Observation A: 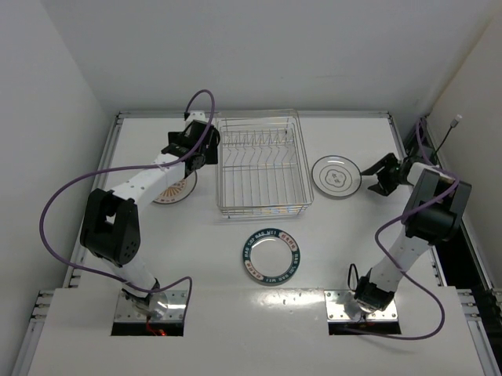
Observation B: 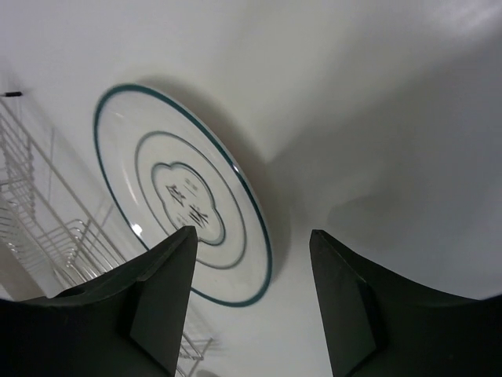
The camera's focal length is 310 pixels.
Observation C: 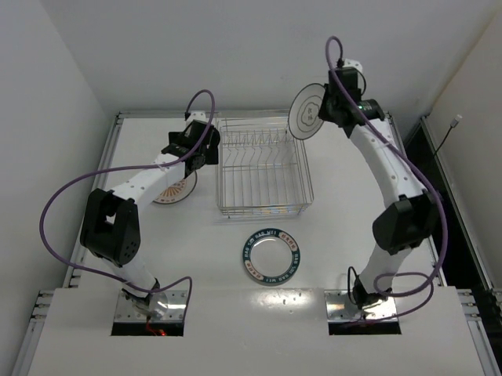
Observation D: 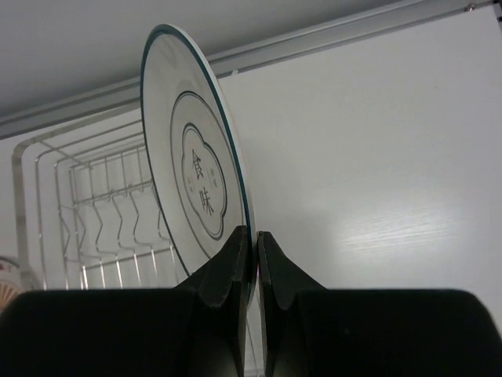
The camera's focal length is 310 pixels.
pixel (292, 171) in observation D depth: 460 millimetres
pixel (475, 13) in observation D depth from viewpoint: 439 millimetres
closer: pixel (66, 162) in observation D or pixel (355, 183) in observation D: pixel (355, 183) in observation D
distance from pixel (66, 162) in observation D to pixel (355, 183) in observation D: 493 millimetres
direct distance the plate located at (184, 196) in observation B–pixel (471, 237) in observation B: 185 millimetres
